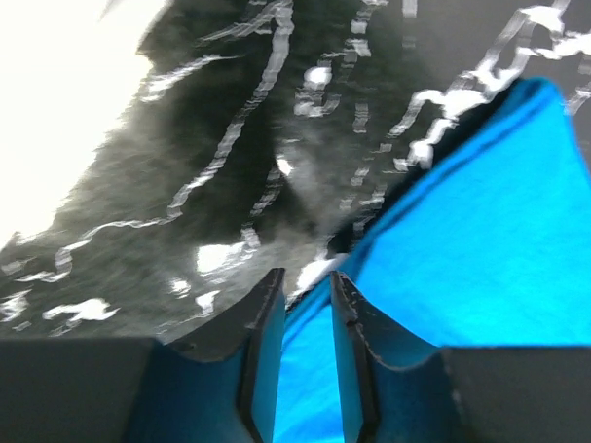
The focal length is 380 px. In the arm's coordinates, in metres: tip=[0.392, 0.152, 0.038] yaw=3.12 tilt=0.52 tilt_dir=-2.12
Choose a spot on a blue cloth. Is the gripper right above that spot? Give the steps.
Blue cloth: pixel (497, 253)
Spot straight below the gripper: (294, 254)
Error right in the picture ~ 0.105 m
Error up in the picture ~ -0.010 m
Picture right, in the arm's axes = (cos(yaw), sin(yaw)) = (cos(3.12), sin(3.12)) = (-1.000, 0.022)
Picture up, in the arm's axes = (-sin(yaw), cos(yaw)) = (-0.022, -1.000)
Move = error right * picture right + error up * picture up = 0.105 * (-1.000, 0.022) + (-0.010) * (-0.022, -1.000) = (-0.105, 0.012) m
Goal = tip + move = (0.392, 0.152) + (-0.105, 0.012) = (0.287, 0.164) m
Distance to move = sqrt((-0.105)**2 + 0.012**2) = 0.106 m
Lined up (within 0.02 m)? 0.106 >= 0.02, so no
